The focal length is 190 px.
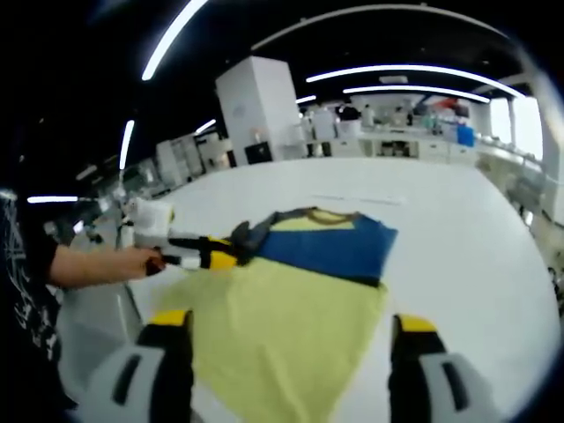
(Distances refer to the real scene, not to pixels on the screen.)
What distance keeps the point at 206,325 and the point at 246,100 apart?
9.792 feet

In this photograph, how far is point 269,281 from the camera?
285 millimetres

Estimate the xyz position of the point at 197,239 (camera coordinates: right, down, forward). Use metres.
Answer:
(-0.162, 0.022, 0.306)

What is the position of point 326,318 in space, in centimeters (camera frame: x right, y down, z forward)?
(4.7, 11.3, 20.7)

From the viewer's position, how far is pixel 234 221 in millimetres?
496

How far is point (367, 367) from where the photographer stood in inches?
5.52

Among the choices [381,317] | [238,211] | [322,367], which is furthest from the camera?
[238,211]

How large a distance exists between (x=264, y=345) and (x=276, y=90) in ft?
10.027

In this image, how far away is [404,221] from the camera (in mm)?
308

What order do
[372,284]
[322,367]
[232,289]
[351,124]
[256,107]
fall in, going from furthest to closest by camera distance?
[256,107] > [351,124] > [232,289] > [372,284] > [322,367]

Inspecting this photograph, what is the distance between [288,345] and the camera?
0.189 meters

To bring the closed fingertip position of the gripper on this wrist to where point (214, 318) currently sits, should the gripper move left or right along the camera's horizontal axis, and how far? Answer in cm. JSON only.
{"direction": "left", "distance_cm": 12.3}

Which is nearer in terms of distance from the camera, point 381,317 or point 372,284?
point 381,317

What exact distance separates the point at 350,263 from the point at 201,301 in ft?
0.842

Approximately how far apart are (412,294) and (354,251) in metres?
0.120

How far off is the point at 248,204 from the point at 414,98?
231.45 inches

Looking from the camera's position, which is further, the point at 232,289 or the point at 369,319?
the point at 232,289

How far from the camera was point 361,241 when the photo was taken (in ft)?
0.991

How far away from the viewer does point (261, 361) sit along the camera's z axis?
0.176 meters

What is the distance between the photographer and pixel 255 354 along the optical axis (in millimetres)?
185

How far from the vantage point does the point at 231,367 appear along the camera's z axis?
174 mm

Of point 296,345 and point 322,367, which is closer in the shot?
point 322,367

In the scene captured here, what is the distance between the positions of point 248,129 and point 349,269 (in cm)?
293.0

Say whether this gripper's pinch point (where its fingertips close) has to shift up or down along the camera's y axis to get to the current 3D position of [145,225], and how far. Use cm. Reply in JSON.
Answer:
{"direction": "up", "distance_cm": 5.8}

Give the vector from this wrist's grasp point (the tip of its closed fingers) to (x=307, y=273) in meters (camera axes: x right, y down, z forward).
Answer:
(0.018, 0.016, 0.151)

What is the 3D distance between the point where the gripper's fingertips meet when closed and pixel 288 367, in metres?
0.107

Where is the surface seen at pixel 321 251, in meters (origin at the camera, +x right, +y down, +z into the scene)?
(0.056, 0.041, 0.309)
